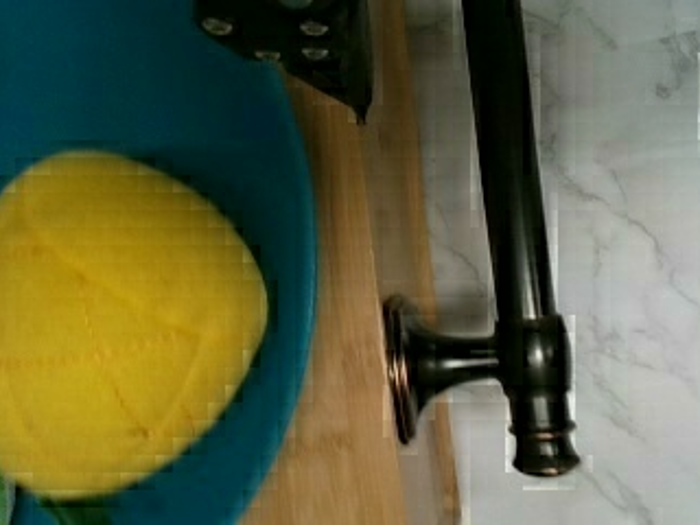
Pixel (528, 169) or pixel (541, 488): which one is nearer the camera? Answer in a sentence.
That's pixel (528, 169).

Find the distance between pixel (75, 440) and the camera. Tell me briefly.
Looks like 16.1 cm.

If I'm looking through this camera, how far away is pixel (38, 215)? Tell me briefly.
Estimated at 15.6 cm.

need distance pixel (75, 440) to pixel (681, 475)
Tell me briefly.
Best guess: 27.3 cm.

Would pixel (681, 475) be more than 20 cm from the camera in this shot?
yes

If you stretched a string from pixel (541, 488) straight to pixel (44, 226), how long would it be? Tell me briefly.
About 26.5 cm, straight-line.

